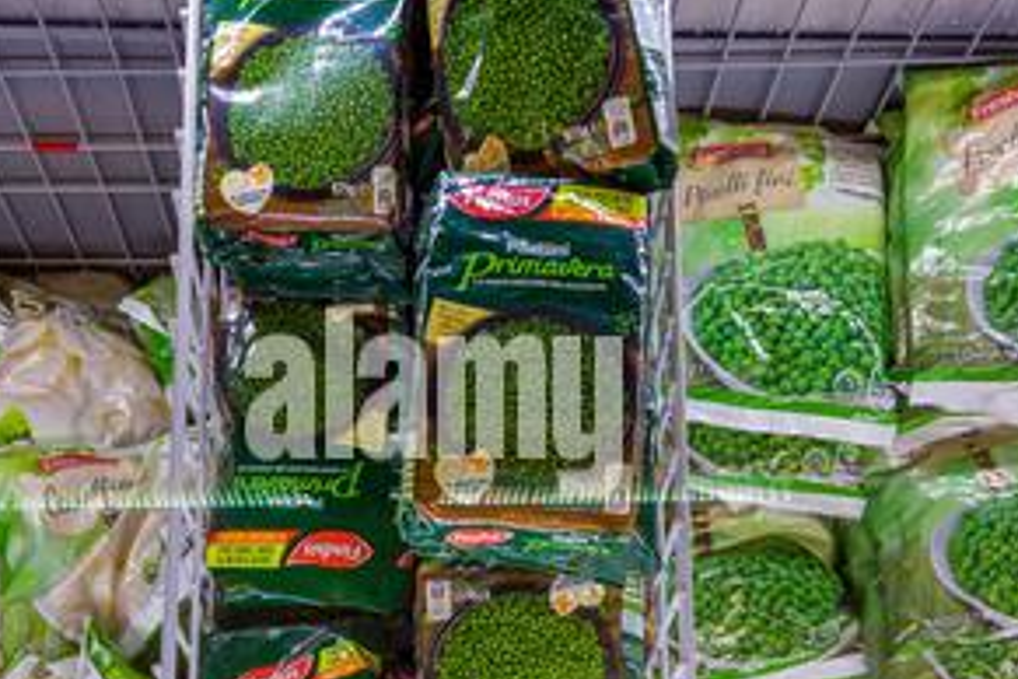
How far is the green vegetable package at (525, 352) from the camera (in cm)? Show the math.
Endpoints: (555, 179), (527, 568)
Physical span ≈ 35.1 cm
Span in the image = √((555 - 527)² + (568 - 179)²) = 390 px
Focal length ≈ 1590 px
Distance = focal length · physical span / span in the image = 1590 · 35.1 / 390 = 143.1 cm
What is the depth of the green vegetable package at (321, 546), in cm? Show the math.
Endpoints: (204, 551), (408, 551)
Physical span ≈ 20.4 cm
Span in the image = 408 - 204 = 204 px
Distance = focal length · physical span / span in the image = 1590 · 20.4 / 204 = 159.0 cm
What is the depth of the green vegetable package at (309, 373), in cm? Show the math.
Endpoints: (224, 376), (418, 376)
Physical span ≈ 19.5 cm
Span in the image = 418 - 224 = 194 px
Distance = focal length · physical span / span in the image = 1590 · 19.5 / 194 = 159.8 cm
